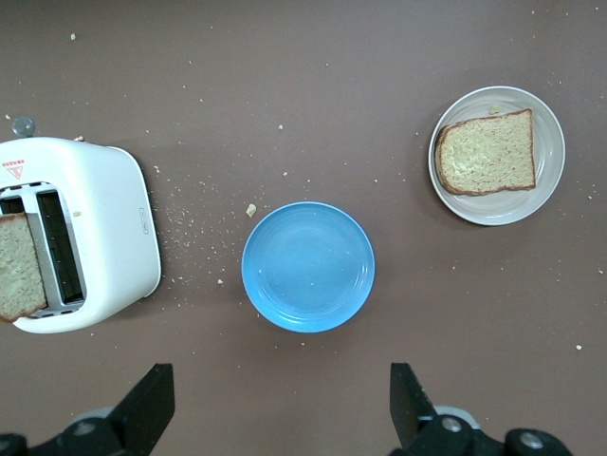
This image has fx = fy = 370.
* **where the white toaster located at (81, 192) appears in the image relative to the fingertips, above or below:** Above.
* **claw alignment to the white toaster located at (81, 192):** Left 9.4 inches / up 3.3 inches.
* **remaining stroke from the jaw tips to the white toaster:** 9.6 inches.
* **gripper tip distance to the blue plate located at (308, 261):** 15.7 inches.
